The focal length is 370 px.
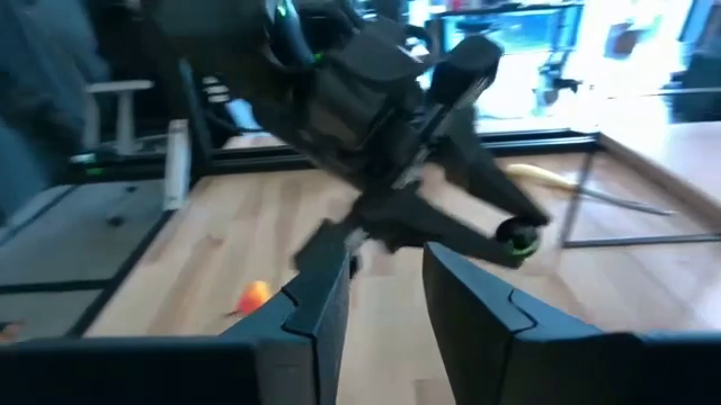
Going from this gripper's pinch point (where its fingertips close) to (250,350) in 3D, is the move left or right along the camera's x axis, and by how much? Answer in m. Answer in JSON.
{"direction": "left", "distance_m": 0.021}

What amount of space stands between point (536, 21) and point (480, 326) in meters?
4.150

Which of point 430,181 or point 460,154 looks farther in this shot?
point 430,181

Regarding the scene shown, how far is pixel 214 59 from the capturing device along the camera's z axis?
0.188 m

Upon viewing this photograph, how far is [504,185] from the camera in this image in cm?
20.4

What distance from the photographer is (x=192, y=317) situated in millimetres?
374

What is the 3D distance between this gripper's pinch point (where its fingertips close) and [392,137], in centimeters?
11.3

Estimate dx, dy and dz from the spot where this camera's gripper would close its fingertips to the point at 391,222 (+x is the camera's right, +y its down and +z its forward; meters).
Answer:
(0.007, -0.007, 0.088)

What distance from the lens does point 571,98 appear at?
113.29 inches

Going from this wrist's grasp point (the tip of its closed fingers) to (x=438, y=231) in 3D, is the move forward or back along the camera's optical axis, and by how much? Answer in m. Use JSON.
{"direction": "forward", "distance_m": 0.089}

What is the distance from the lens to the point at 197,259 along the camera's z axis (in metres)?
0.456

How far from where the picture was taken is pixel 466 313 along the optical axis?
78 millimetres

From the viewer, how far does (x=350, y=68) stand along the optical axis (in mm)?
172

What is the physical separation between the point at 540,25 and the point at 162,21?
4087mm

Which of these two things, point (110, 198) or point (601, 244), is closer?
point (601, 244)

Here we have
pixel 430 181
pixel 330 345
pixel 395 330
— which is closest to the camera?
pixel 330 345

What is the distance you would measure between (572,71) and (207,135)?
325.7 centimetres

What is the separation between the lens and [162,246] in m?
0.484

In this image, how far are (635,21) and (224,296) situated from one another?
4.483m

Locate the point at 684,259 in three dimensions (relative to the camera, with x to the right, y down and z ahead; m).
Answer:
(0.362, 0.065, 0.403)

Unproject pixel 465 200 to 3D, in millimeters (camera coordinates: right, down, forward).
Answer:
(156, 0, 534)

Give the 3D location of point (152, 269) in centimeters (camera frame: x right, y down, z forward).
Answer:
(-24.9, 8.4, 44.4)

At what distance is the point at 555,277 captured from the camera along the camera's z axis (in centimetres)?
39.2

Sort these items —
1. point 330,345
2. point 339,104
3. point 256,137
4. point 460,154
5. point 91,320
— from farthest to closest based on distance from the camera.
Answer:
point 256,137 → point 91,320 → point 460,154 → point 339,104 → point 330,345

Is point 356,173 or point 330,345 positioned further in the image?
point 356,173

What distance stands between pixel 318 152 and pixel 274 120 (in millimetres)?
40

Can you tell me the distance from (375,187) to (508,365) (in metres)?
0.151
